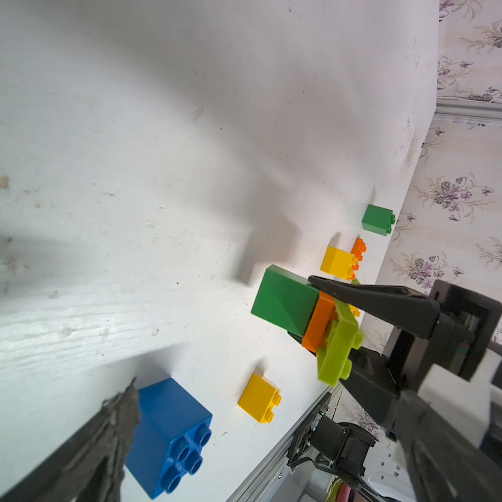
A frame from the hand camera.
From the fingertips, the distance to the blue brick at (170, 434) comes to 8 cm.
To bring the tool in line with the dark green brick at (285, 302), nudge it right.
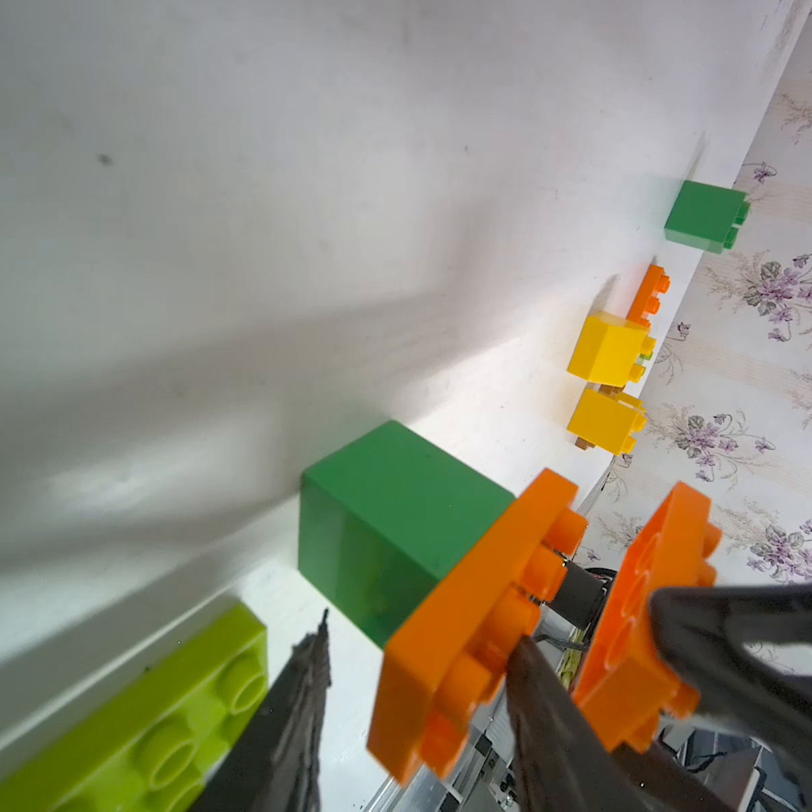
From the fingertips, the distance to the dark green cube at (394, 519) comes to 3 cm.
